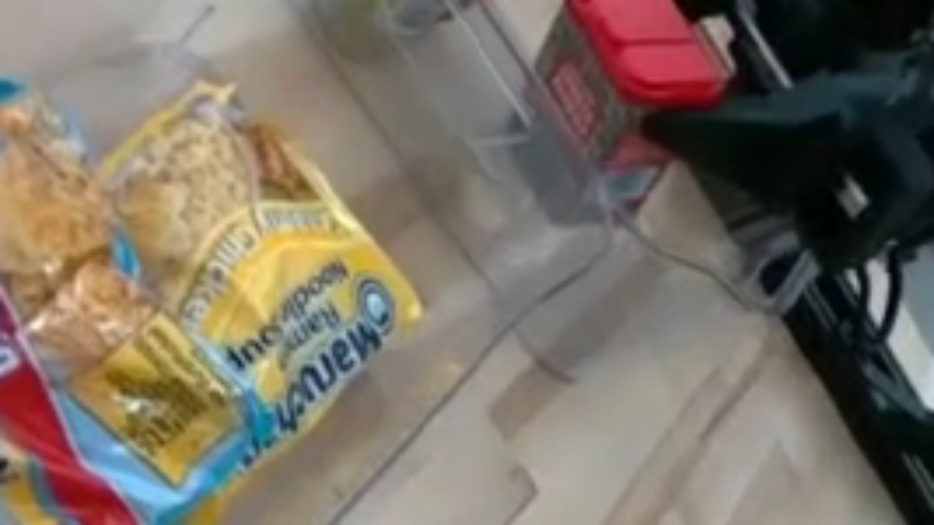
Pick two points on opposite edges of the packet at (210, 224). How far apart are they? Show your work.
True size ≈ 10.3 cm
Edge pixels: (139, 129), (337, 392)
Size in the image = √((337 − 139)² + (392 − 129)²) = 329 px
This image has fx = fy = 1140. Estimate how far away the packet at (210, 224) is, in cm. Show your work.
Distance = focal length × true size ÷ size in the image = 1140 × 10.3 ÷ 329 = 35.7 cm
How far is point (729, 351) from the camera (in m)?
0.64
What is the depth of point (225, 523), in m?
0.37
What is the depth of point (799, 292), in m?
0.69
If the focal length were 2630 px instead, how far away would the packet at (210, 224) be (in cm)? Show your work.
Distance = focal length × true size ÷ size in the image = 2630 × 10.3 ÷ 329 = 82.3 cm
